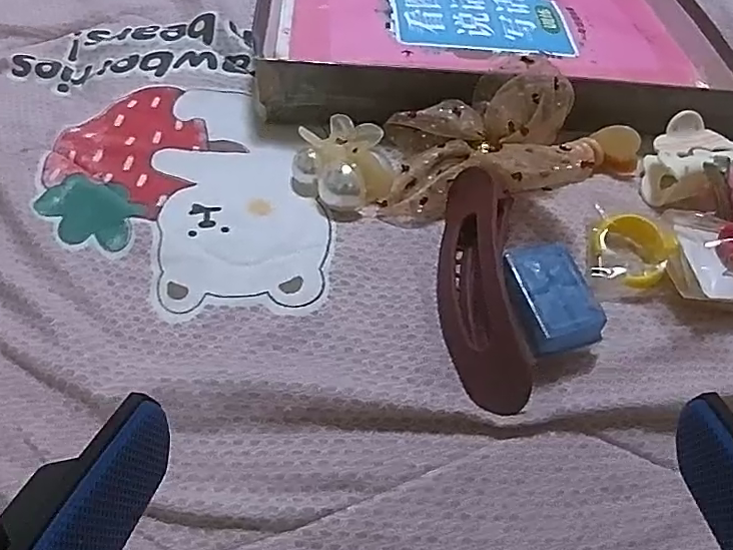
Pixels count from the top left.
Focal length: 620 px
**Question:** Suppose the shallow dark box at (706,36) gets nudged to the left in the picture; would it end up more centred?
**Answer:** Yes

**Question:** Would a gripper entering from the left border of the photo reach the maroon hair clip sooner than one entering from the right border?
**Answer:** No

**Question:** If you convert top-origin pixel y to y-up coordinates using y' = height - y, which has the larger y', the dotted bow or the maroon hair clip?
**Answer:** The dotted bow

